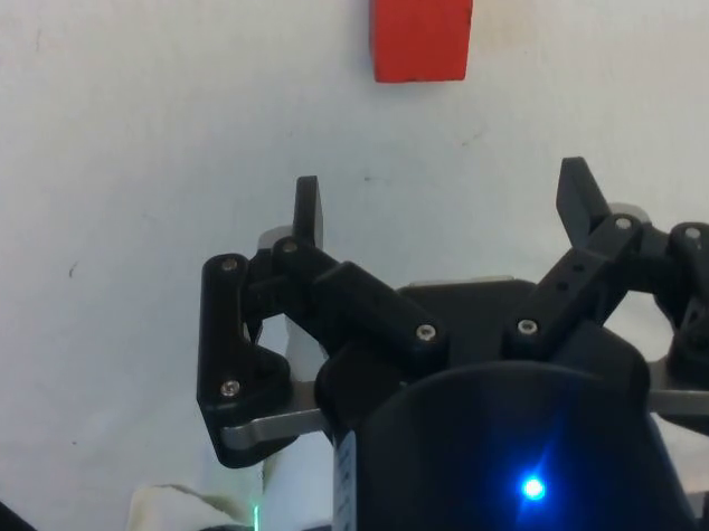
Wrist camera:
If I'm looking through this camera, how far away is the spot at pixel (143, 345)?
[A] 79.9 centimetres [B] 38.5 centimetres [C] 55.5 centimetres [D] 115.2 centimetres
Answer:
[C] 55.5 centimetres
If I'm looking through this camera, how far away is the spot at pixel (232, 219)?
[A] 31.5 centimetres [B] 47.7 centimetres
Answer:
[B] 47.7 centimetres
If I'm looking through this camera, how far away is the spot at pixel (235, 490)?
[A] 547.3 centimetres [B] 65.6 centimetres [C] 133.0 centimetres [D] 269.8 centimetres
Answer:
[B] 65.6 centimetres
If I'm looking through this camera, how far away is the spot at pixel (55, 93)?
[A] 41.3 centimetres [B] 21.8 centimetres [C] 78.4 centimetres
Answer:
[A] 41.3 centimetres
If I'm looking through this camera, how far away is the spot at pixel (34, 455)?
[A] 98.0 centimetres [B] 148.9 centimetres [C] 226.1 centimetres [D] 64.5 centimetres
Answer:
[D] 64.5 centimetres
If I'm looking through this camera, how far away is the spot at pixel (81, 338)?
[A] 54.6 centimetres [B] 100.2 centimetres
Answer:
[A] 54.6 centimetres
